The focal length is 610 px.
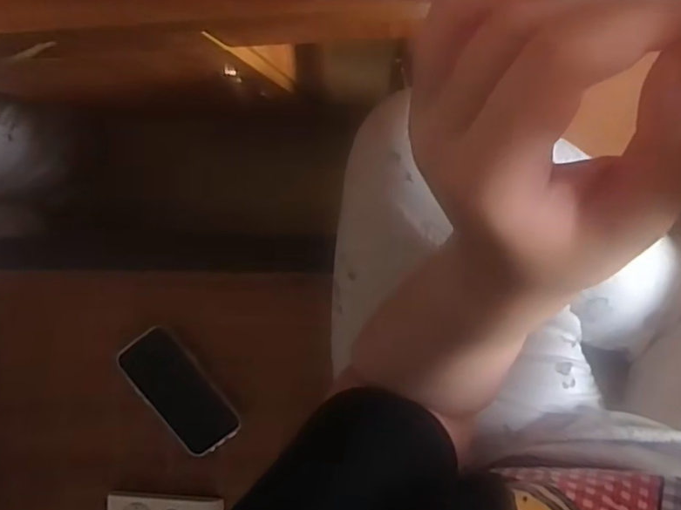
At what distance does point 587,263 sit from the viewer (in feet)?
0.652

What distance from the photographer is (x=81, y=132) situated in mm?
988

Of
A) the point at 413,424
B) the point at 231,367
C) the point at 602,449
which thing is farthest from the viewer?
the point at 231,367

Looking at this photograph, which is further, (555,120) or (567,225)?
(567,225)

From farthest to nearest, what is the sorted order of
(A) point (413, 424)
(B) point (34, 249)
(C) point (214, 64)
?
(B) point (34, 249), (C) point (214, 64), (A) point (413, 424)

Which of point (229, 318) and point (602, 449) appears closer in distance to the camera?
point (602, 449)

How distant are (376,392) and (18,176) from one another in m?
0.756

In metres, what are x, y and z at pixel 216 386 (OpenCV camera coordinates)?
(-0.139, 0.148, 0.691)

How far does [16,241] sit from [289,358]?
1.361 feet

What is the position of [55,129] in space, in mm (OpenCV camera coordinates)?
(-430, -190, 927)

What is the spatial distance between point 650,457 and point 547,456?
0.235ft

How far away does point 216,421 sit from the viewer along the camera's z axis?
0.688m

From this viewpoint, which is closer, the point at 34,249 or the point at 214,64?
the point at 214,64

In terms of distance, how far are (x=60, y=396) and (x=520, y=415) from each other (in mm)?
518

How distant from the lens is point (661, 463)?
429mm

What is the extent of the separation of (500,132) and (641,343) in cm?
43.9

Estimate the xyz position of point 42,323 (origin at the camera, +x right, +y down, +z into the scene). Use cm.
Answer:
(-33.5, 7.6, 69.3)

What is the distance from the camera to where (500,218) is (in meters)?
0.181

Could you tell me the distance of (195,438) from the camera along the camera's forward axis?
688 millimetres

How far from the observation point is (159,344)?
2.265 feet

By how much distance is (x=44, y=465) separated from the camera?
721mm

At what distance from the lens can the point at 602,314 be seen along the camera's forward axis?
1.640 ft

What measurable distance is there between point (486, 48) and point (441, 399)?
250 mm
